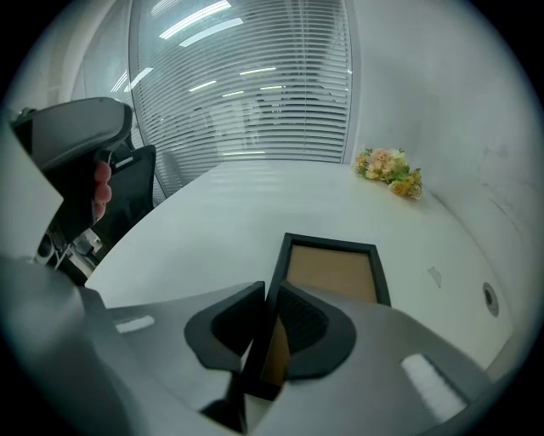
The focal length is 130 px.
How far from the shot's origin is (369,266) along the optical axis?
12.0 cm

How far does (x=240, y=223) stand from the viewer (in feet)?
0.664

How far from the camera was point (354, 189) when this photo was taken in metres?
0.272

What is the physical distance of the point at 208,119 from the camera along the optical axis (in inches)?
18.02

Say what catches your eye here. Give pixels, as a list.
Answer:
- round grommet (490, 295)

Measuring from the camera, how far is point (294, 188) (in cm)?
28.6

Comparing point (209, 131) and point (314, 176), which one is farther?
point (209, 131)

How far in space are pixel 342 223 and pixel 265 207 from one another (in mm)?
133

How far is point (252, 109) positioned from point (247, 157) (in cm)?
20.5

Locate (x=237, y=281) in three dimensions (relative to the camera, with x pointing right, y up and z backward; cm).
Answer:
(-3.7, -6.9, -12.7)

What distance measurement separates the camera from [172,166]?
0.638 metres

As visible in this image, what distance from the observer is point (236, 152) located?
536 mm

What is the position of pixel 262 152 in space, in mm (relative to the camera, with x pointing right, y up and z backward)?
(-43, 279, -514)

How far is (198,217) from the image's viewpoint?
223 millimetres

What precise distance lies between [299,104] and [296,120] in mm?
63

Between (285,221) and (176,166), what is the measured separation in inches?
31.45

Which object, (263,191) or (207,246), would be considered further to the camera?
(263,191)
